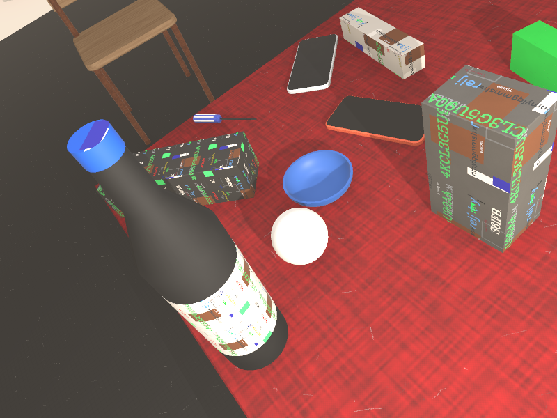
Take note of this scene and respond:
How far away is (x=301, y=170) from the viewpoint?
61.7 cm

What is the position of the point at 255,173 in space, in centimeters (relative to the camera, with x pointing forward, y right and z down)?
(65.2, -3.3, -5.1)

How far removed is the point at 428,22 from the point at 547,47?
256 mm

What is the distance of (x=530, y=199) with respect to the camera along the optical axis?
0.435 metres

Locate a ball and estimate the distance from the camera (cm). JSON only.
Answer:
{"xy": [299, 236], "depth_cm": 48.7}

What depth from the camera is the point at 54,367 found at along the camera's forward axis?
1.516 m

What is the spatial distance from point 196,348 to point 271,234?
3.277 ft

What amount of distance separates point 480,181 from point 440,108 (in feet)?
0.264

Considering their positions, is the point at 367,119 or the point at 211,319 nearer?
the point at 211,319

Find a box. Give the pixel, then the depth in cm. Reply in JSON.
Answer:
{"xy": [383, 42], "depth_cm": 69.5}

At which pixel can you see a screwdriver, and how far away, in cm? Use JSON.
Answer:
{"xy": [214, 118], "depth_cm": 76.5}

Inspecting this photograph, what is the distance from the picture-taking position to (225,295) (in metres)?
0.369

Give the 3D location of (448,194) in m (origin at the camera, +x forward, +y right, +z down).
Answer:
(0.473, 0.180, -0.015)

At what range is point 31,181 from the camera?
2.315 m

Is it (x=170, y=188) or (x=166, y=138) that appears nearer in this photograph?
(x=170, y=188)

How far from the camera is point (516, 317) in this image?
422 millimetres

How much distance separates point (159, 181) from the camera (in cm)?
61.9

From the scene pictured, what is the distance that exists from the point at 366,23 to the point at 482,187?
440 mm

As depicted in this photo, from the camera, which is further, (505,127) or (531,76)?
(531,76)

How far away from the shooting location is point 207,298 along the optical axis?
360 mm
